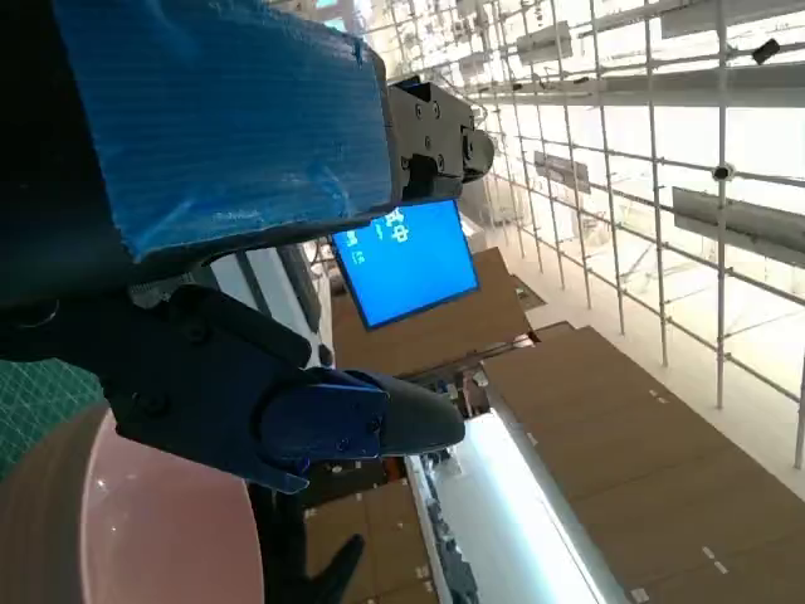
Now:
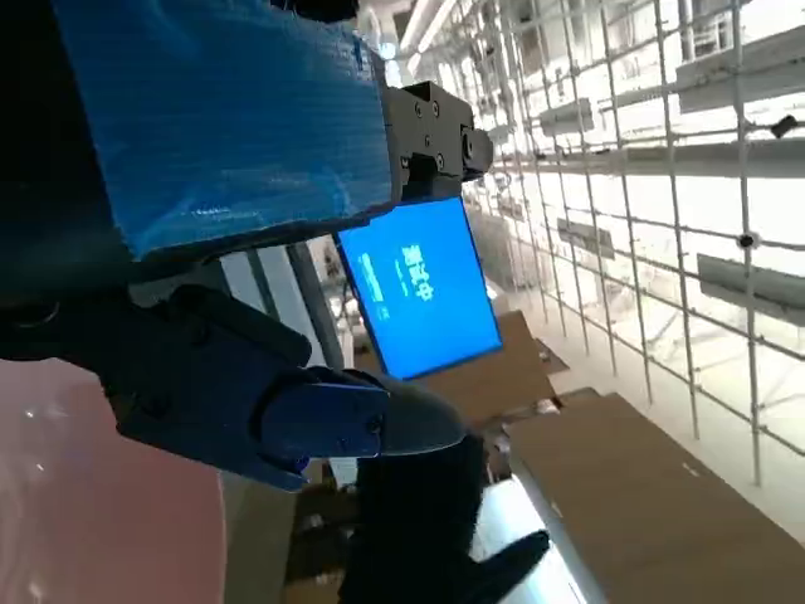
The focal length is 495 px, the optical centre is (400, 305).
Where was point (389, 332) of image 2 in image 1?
[364, 276]
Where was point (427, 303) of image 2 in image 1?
[402, 246]
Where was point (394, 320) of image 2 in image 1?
[369, 263]
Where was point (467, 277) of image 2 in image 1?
[443, 218]
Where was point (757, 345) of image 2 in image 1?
[726, 276]
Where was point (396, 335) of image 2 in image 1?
[373, 279]
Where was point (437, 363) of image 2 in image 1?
[414, 306]
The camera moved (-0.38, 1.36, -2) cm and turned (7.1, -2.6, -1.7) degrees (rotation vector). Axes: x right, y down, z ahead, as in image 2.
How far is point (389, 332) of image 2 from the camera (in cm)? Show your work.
In image 1: (364, 276)
Lens distortion: small
Without the rotation = (364, 276) rotated by (-7.1, 2.6, 1.7) degrees = (387, 337)
Parallax in y = 337 - 332 = 5 px, too small to triangulate
Estimated depth ≈ 140.1 cm
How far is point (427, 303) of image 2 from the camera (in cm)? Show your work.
In image 1: (402, 246)
Lens distortion: small
Without the rotation = (402, 246) rotated by (-7.1, 2.6, 1.7) degrees = (425, 308)
Parallax in y = 308 - 303 = 5 px, too small to triangulate
Estimated depth ≈ 139.5 cm
